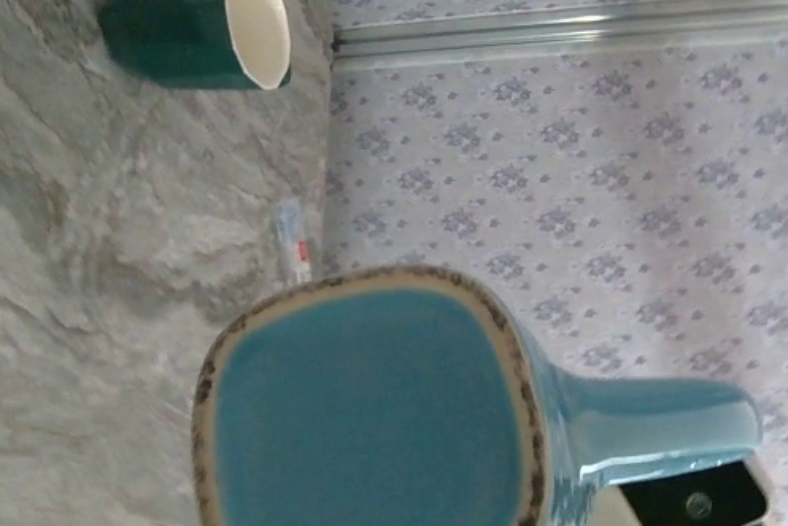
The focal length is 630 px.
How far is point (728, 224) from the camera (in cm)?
76.3
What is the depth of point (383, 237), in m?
0.870
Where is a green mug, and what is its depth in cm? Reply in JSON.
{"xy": [207, 30], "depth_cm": 41.0}
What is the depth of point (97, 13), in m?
0.441
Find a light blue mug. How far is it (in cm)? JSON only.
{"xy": [401, 467], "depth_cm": 8.5}
